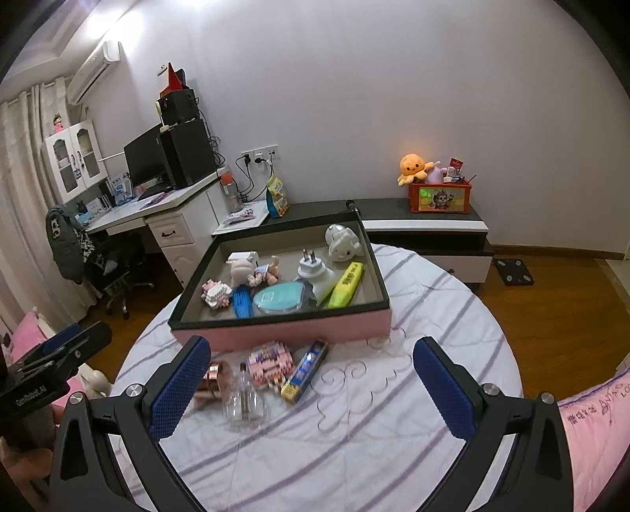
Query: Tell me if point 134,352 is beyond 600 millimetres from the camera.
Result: no
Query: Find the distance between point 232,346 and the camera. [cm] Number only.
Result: 29.4
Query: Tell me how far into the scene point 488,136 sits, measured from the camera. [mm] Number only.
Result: 945
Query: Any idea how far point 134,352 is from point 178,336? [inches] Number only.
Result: 4.9
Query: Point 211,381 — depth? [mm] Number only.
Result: 225
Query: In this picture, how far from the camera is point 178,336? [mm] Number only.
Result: 291
